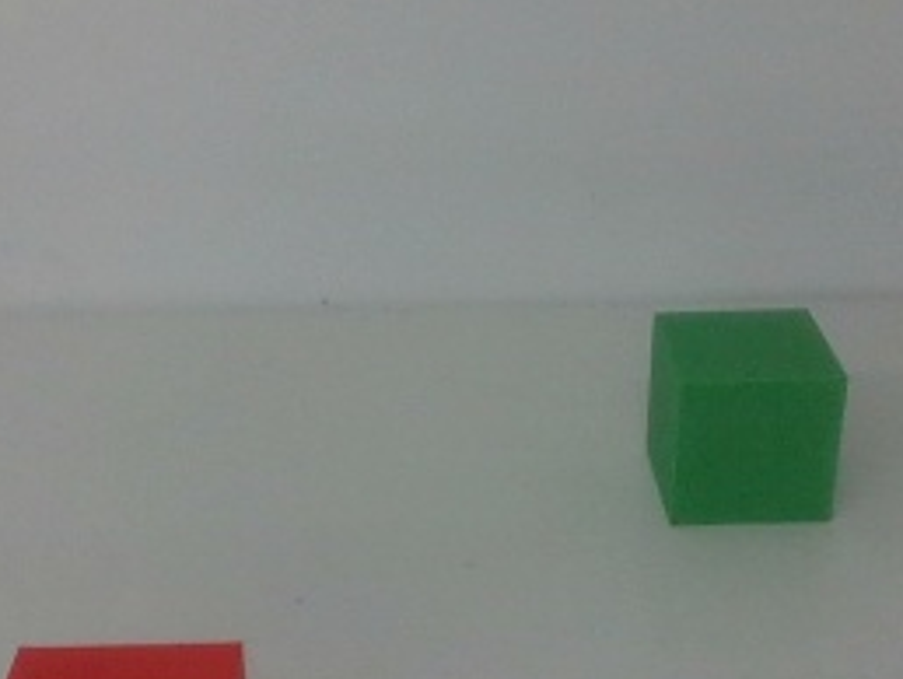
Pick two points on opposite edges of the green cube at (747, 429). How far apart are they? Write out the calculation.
Physical size ≈ 6.9 cm
Opposite edges: (747, 313), (747, 523)
Size in the image = 523 - 313 = 210 px
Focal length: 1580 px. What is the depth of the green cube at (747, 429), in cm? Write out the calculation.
Depth = focal length × physical size / size in the image = 1580 × 6.9 / 210 = 51.9 cm
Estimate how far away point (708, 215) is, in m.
0.647
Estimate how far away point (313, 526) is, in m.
0.511
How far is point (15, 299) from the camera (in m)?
0.658
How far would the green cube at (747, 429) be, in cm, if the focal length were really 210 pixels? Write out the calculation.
Depth = focal length × physical size / size in the image = 210 × 6.9 / 210 = 6.9 cm
